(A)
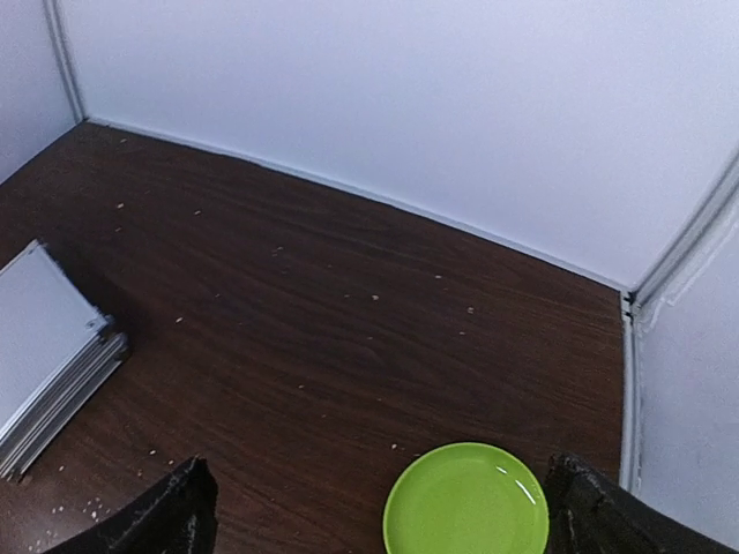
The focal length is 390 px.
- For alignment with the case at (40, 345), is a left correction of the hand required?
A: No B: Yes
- B
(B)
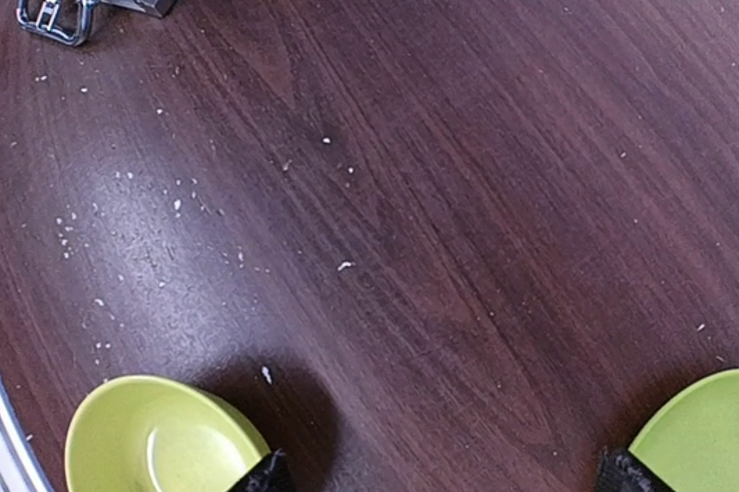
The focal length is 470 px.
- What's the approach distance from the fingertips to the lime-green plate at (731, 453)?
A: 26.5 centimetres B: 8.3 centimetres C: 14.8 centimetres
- B
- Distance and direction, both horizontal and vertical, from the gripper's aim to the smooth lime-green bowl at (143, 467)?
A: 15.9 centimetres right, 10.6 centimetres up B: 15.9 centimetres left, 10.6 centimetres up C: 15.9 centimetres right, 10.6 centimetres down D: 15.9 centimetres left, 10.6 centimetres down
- D
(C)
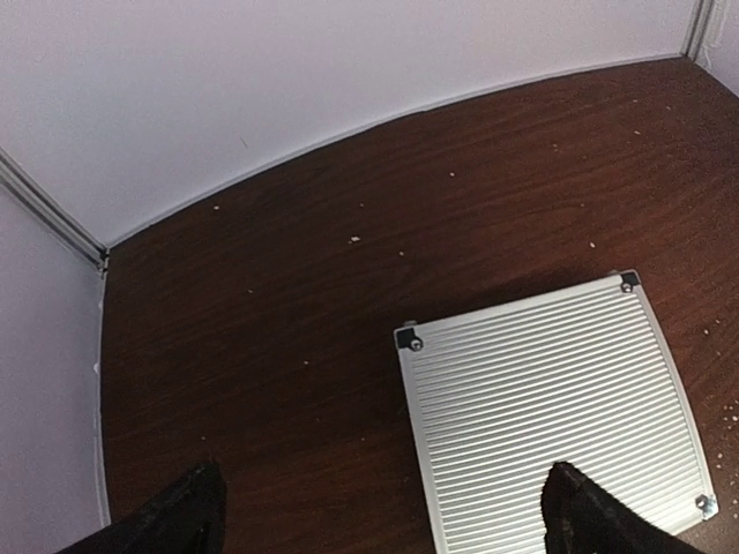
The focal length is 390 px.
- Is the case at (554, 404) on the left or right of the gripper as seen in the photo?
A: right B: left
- A
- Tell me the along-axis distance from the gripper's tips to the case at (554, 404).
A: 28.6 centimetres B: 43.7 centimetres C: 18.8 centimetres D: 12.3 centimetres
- D
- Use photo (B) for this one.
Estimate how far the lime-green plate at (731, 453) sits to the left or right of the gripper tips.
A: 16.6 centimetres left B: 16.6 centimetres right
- B
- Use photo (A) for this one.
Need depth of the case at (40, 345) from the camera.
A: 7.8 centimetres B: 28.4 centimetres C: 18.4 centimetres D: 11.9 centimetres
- B
